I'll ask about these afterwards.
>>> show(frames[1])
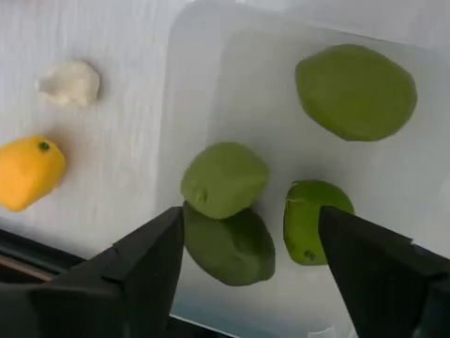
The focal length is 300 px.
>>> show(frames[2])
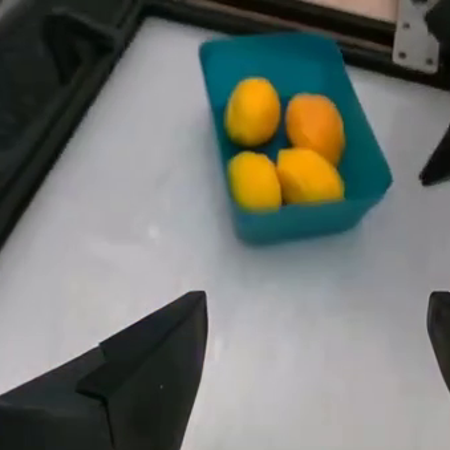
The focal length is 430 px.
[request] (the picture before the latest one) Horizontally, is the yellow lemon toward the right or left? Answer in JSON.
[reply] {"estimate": "left"}
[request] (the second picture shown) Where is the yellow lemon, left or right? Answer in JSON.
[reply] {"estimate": "right"}
